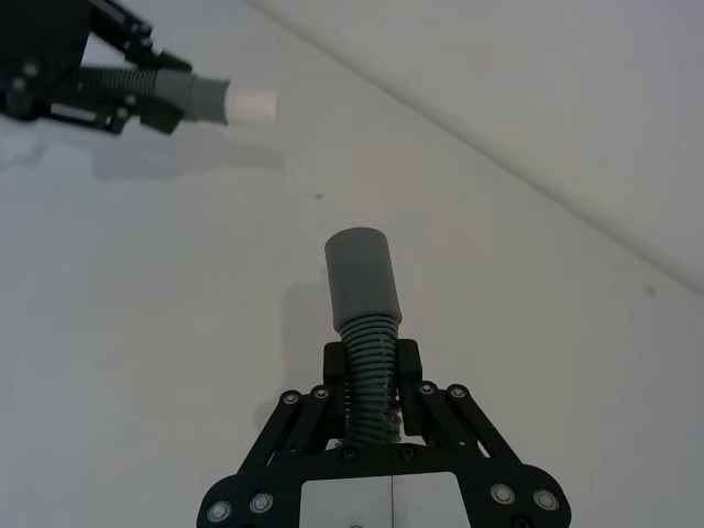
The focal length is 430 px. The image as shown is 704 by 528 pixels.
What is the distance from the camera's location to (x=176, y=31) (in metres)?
0.399

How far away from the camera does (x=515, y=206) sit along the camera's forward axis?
13.89 inches

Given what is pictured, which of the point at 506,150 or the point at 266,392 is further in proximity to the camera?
the point at 506,150

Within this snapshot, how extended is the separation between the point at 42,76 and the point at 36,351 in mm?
133

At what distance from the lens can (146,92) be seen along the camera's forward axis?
0.223 metres

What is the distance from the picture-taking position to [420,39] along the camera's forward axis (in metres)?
0.378

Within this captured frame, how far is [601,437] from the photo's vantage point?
0.243 m

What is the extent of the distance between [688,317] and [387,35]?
0.339 metres

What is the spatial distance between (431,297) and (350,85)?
0.771 ft

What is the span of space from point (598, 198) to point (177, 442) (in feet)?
1.204

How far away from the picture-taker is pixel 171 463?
0.192 metres

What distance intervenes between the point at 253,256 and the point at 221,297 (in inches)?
1.40

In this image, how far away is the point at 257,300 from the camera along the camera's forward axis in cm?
25.6

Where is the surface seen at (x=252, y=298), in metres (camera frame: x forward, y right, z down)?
(0.256, -0.060, 0.020)

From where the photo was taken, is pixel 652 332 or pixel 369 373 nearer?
pixel 369 373

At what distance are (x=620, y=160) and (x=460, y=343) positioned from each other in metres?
0.213

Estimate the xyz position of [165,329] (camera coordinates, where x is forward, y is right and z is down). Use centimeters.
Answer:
(23.5, -10.3, 3.6)

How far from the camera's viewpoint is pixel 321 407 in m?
0.136

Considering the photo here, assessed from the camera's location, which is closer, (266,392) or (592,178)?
(266,392)

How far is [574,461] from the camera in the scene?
23.2cm

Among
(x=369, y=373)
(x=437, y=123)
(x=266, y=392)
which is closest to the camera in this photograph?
(x=369, y=373)

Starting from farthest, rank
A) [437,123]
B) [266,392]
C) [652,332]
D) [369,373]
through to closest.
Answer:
[437,123] > [652,332] > [266,392] > [369,373]

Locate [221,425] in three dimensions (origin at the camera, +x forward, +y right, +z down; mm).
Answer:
(209, -64, 78)
